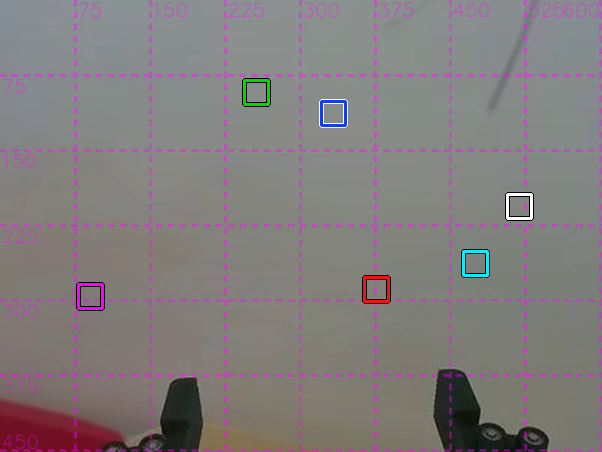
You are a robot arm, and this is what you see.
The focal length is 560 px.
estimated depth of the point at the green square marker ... 383 millimetres
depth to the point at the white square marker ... 373 millimetres
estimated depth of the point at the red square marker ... 407 millimetres
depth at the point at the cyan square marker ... 390 millimetres
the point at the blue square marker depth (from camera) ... 379 millimetres
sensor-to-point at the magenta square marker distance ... 447 millimetres
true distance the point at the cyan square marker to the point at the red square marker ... 71 millimetres
